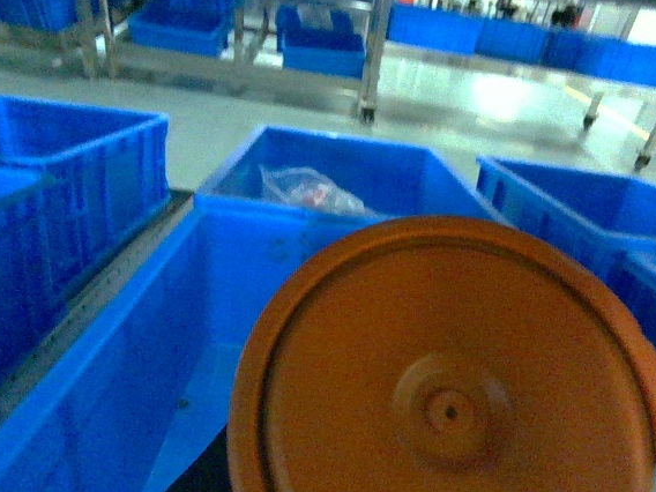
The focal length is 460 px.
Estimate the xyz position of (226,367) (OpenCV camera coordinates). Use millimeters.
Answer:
(-105, 127, 479)

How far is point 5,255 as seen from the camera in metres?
0.425

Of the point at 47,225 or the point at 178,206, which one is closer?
the point at 47,225

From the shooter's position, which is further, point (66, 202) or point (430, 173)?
point (430, 173)

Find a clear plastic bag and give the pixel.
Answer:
(306,188)

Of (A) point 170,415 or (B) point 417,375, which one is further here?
(A) point 170,415

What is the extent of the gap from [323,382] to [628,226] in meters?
1.062

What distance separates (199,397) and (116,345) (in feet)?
0.630

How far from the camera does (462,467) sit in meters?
0.084

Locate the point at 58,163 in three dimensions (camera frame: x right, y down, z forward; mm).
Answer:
(-304, -93, 534)

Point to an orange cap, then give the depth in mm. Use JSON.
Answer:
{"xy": [453, 392], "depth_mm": 91}

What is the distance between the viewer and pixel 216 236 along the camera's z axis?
0.463m

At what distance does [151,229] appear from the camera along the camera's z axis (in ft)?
2.693

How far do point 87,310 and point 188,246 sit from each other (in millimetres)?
238

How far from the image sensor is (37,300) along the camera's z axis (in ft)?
1.581

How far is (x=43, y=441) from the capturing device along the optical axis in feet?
0.640

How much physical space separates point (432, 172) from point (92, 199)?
1.834 feet

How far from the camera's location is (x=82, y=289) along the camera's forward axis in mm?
600

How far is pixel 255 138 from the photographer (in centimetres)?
78.9
